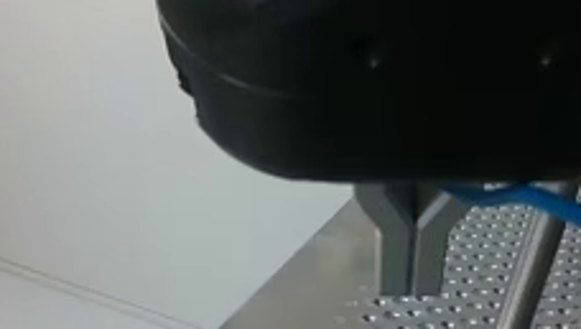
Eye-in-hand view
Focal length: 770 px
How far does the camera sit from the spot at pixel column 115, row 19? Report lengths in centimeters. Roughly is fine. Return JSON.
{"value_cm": 138}
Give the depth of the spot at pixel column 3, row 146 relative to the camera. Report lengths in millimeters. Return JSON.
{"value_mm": 1562}
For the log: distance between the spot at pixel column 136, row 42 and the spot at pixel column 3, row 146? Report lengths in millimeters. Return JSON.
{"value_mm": 386}
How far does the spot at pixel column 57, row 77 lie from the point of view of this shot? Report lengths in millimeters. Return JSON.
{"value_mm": 1463}
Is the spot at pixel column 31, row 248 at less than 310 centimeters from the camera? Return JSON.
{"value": true}
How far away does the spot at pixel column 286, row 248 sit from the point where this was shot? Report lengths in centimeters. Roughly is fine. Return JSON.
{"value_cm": 139}
